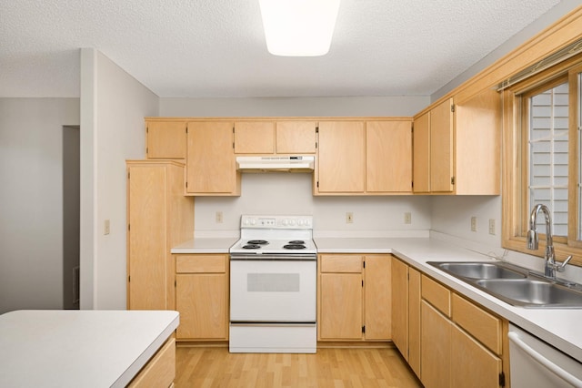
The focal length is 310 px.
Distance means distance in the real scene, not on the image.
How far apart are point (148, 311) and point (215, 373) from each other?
145 cm

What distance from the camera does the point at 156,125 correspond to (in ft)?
9.97

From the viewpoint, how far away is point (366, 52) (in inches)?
89.7

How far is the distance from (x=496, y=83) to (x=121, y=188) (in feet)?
8.91

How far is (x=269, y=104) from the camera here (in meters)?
3.32

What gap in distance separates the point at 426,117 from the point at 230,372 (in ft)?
8.53

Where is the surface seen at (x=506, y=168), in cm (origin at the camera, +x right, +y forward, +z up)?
(148, 214, 18)

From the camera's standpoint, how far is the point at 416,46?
220 cm

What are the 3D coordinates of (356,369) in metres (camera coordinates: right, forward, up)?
(0.51, 2.44, -1.37)

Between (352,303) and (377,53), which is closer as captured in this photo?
(377,53)

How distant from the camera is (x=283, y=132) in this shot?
3025 mm

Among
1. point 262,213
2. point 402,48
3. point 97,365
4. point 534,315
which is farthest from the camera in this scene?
point 262,213

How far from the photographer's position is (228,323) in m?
2.72

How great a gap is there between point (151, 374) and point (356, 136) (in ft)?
8.36

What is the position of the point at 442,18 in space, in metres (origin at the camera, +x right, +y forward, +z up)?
(0.90, 1.85, 1.03)

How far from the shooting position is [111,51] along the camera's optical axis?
2.27 m

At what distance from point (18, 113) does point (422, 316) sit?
438 centimetres

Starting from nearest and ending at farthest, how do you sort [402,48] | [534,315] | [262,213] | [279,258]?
[534,315] → [402,48] → [279,258] → [262,213]

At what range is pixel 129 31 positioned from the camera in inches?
78.5

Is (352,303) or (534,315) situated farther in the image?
(352,303)

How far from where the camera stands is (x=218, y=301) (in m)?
2.71

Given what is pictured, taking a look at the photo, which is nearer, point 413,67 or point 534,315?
point 534,315

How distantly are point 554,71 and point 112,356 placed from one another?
2.45m
